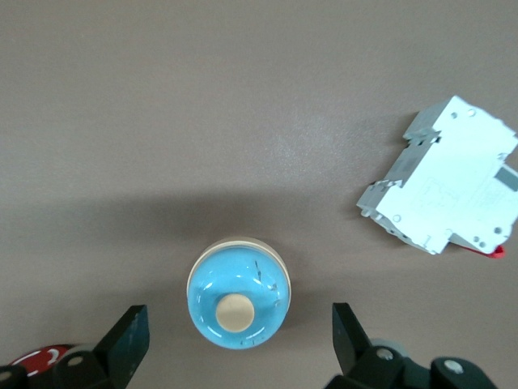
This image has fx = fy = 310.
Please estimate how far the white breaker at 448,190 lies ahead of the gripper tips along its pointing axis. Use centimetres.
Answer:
0.6 cm
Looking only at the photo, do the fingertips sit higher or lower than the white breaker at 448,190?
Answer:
lower
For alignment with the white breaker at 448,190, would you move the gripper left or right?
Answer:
right
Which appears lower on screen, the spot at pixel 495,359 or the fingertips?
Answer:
the spot at pixel 495,359
